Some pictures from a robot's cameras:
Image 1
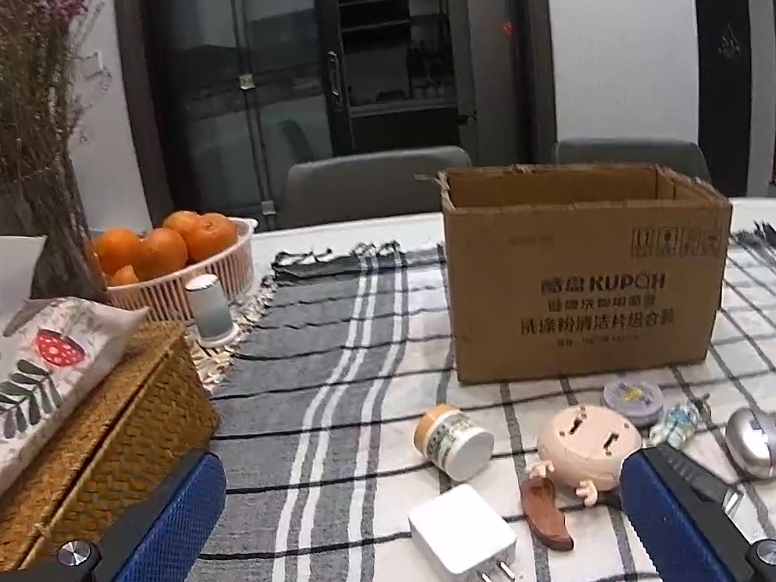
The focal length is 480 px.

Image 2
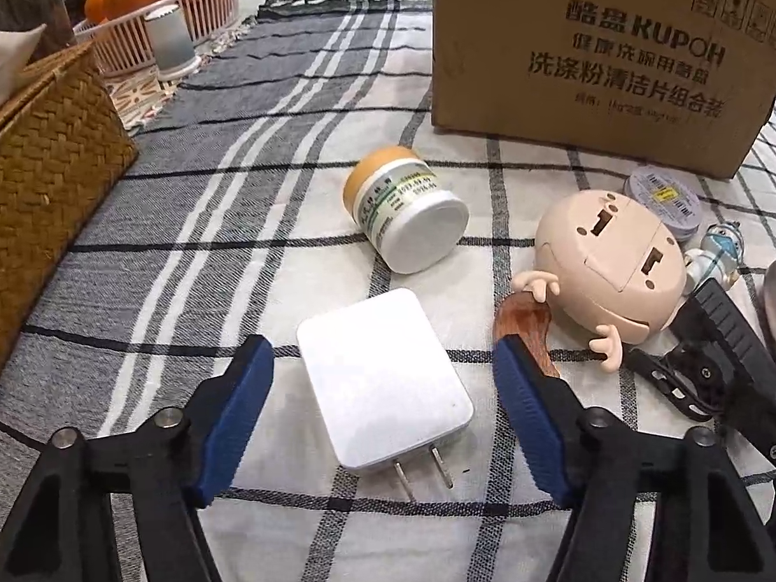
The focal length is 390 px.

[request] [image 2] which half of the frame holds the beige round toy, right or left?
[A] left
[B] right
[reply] [B]
